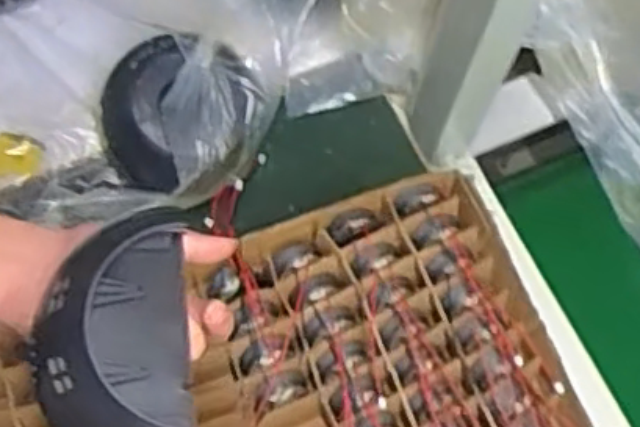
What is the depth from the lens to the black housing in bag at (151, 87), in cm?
71.2
